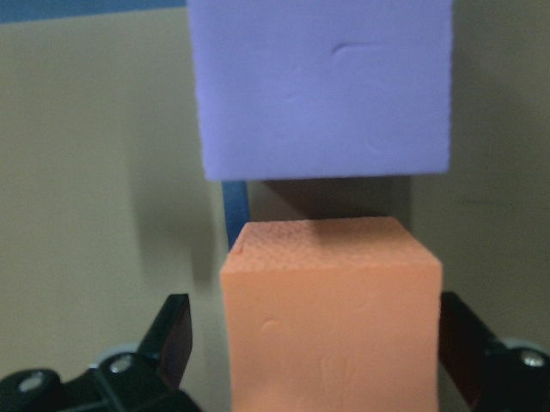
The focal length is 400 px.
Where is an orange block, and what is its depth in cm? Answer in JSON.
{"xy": [331, 299], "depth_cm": 10.8}
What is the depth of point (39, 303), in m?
0.178
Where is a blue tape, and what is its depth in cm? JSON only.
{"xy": [235, 195], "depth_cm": 16.3}
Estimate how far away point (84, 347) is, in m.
0.180
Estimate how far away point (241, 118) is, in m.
0.098
